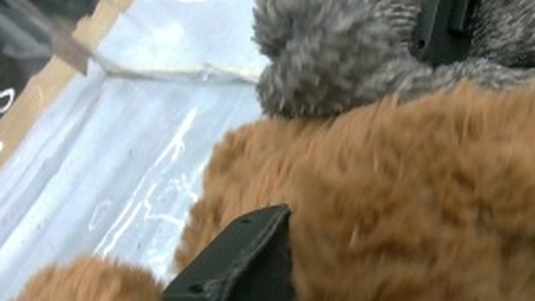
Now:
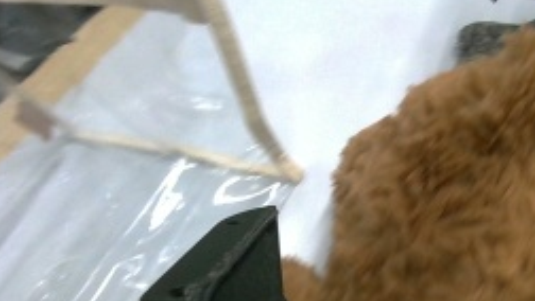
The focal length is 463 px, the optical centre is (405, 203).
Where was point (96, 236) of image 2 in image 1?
[135, 160]
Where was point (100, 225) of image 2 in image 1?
[139, 150]
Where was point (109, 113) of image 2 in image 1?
[143, 45]
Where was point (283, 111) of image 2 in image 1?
hidden
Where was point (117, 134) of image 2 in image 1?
[151, 64]
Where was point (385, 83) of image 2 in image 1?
out of view
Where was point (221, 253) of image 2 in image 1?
on the gripper
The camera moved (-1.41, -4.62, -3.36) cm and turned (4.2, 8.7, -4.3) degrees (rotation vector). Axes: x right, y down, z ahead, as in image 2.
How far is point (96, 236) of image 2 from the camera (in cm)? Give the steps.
Match in image 1: (135, 160)
Lens distortion: small
With the camera's turn undone = (135, 160) rotated by (-4.2, -8.7, 4.3) degrees = (36, 166)
Parallax in y = 166 − 236 = -70 px
Pixels from centre = 166 − 203 = -37 px
Depth = (focal length × move down − pixels from centre × move ahead) ÷ parallax = (463 × (-4.62) − (-37) × (-3.36)) ÷ (-70) = (-2139.06 − 124.32) ÷ (-70) = -2263.38 ÷ (-70) = 32.3 cm
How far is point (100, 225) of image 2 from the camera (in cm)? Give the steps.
Match in image 1: (139, 150)
Lens distortion: small
With the camera's turn undone = (139, 150) rotated by (-4.2, -8.7, 4.3) degrees = (43, 156)
Parallax in y = 156 − 225 = -69 px
Pixels from centre = 156 − 203 = -47 px
Depth = (focal length × move down − pixels from centre × move ahead) ÷ parallax = (463 × (-4.62) − (-47) × (-3.36)) ÷ (-69) = (-2139.06 − 157.92) ÷ (-69) = -2296.98 ÷ (-69) = 33.3 cm
